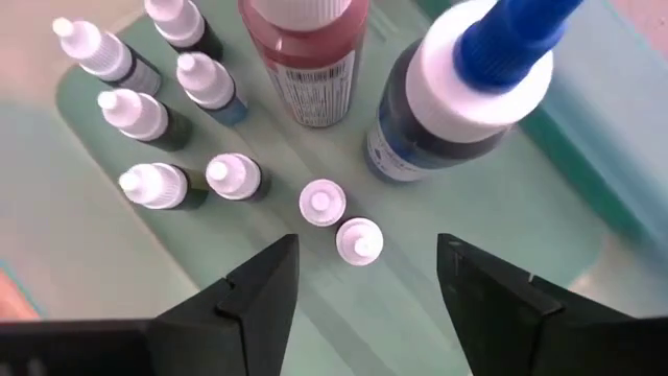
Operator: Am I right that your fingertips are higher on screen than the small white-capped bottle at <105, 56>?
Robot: No.
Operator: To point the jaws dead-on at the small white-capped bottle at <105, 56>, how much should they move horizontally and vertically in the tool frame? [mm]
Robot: Go 100 millimeters left and 58 millimeters up.
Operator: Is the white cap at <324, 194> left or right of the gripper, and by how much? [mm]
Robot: Around 17 millimeters left.
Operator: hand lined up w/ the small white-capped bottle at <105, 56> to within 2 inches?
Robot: no
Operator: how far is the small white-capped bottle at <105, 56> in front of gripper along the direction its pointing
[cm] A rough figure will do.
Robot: Approx. 4 centimeters.
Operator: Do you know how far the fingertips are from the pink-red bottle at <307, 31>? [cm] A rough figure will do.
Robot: Around 7 centimeters, I'd say.
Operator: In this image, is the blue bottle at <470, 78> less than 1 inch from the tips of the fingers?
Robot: no
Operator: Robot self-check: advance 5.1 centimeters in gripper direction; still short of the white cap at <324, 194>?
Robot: no
